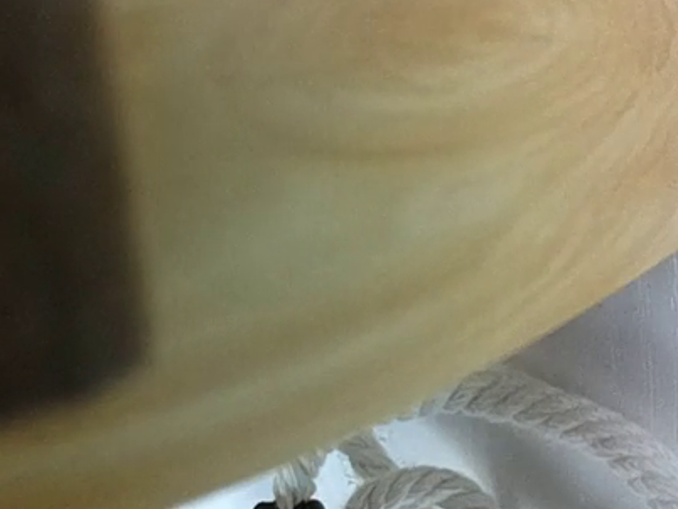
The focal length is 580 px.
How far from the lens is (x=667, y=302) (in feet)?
0.186

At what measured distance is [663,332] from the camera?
0.058 m

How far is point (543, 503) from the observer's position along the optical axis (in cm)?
7.5

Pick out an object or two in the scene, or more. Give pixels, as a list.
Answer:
- rope [417, 494]
- bed [358, 125]

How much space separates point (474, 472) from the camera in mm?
85

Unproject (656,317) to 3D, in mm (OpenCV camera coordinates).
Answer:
(36, 7, 58)

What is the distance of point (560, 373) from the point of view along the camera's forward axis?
70 millimetres

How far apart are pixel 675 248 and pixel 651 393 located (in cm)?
1.7

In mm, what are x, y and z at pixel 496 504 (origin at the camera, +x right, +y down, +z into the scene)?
(25, 39, 84)

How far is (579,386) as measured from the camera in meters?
0.068

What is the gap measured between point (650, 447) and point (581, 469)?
11mm

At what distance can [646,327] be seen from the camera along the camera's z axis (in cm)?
6.0

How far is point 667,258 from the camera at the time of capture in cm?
5.5
